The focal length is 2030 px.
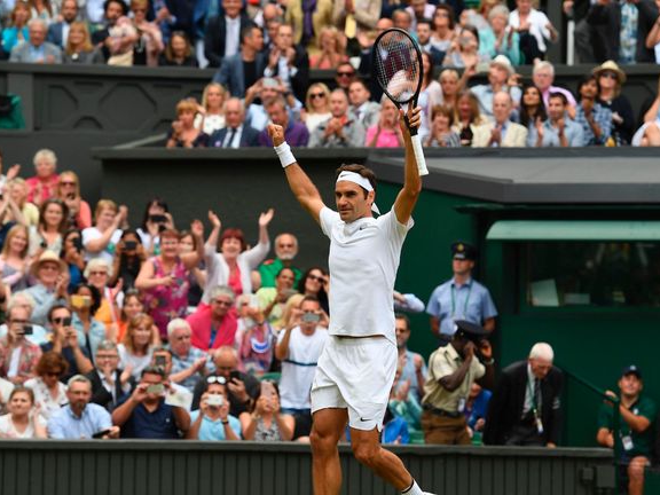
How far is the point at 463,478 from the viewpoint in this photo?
45.3 ft

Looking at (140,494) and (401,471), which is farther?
(140,494)

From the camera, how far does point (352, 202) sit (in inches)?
457

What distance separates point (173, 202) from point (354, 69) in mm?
2320

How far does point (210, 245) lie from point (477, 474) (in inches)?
198

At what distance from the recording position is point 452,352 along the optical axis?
15154 millimetres

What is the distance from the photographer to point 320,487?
1169cm

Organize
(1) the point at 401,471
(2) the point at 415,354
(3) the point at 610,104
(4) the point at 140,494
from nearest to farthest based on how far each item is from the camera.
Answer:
1. (1) the point at 401,471
2. (4) the point at 140,494
3. (2) the point at 415,354
4. (3) the point at 610,104

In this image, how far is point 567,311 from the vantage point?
17.2 m

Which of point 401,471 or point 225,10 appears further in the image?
point 225,10

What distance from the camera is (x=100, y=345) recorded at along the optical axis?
15687mm

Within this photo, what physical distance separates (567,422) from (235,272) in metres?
4.02

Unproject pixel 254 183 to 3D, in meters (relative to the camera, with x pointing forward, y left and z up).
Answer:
(20.85, 0.77, 0.65)

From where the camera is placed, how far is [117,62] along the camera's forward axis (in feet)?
74.3

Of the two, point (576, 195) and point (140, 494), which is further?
point (576, 195)

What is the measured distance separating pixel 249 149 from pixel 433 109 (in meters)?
2.16

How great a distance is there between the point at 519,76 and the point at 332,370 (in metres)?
9.33

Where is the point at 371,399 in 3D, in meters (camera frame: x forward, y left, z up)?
(11.56, -0.24, -0.86)

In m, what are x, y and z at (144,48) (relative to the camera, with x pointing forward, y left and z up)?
(22.71, 2.06, 2.22)

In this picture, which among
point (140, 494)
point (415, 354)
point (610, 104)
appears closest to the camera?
point (140, 494)

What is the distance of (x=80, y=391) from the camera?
1479cm

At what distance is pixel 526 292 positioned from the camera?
686 inches

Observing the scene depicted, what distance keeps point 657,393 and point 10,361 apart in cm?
529
